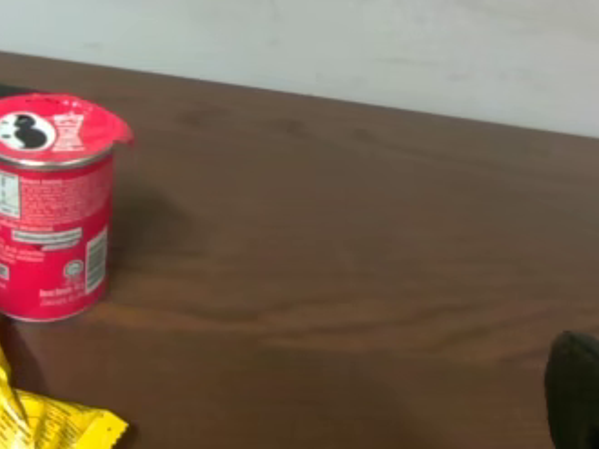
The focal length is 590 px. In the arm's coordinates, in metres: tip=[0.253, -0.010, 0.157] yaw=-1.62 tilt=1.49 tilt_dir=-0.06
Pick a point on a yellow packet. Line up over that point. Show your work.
Yellow packet: at (46, 439)
Spot straight below the gripper: below the picture
Error right in the picture ≈ -0.063 m
Error up in the picture ≈ 0.086 m
Picture right, in the arm's axes = (cos(yaw), sin(yaw)) = (cos(-1.62), sin(-1.62)) = (-0.049, -0.999)
Picture up, in the arm's axes = (-sin(yaw), cos(yaw)) = (0.999, -0.049)
Move = error right * picture right + error up * picture up = -0.063 * (-0.049, -0.999) + 0.086 * (0.999, -0.049) = (0.089, 0.059) m
Target = tip + move = (0.253, -0.010) + (0.089, 0.059) = (0.342, 0.049) m
Distance to move = sqrt(0.089^2 + 0.059^2) = 0.107 m
Lined up before the move (within 0.02 m)? 0.107 >= 0.02, so no
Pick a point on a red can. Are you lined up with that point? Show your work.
Red can: at (46, 137)
Spot straight below the gripper: below the picture
Error right in the picture ≈ -0.092 m
Error up in the picture ≈ 0.188 m
Picture right, in the arm's axes = (cos(yaw), sin(yaw)) = (cos(-1.62), sin(-1.62)) = (-0.049, -0.999)
Picture up, in the arm's axes = (-sin(yaw), cos(yaw)) = (0.999, -0.049)
Move = error right * picture right + error up * picture up = -0.092 * (-0.049, -0.999) + 0.188 * (0.999, -0.049) = (0.192, 0.083) m
Target = tip + move = (0.253, -0.010) + (0.192, 0.083) = (0.445, 0.073) m
Distance to move = sqrt(0.192^2 + 0.083^2) = 0.209 m
Lined up (within 0.02 m)? 0.209 >= 0.02, so no
